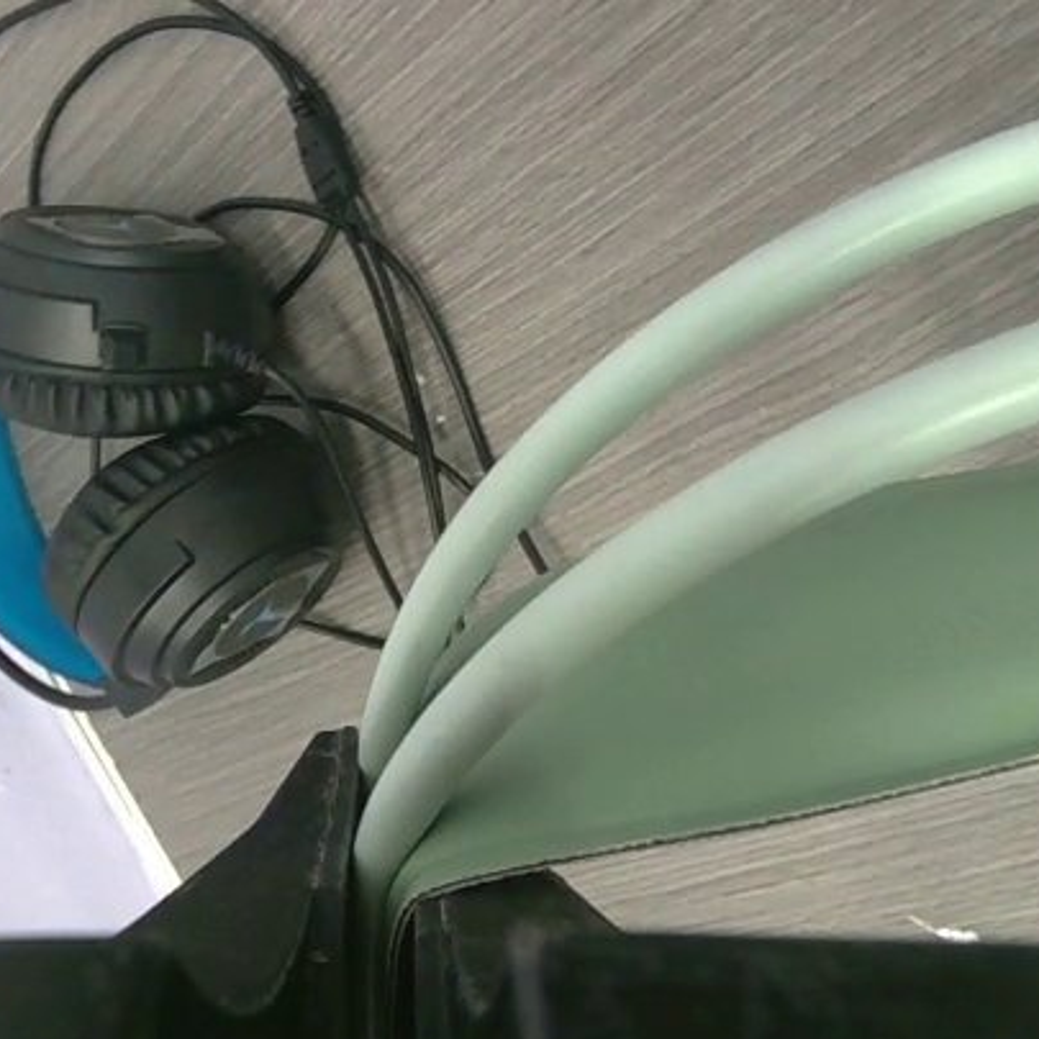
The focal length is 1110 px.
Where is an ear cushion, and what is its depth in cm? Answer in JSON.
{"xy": [132, 486], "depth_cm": 32.7}
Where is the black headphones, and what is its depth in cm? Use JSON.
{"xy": [93, 332], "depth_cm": 31.0}
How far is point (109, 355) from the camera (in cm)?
30.9
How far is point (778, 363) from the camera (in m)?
0.306
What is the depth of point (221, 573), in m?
0.328
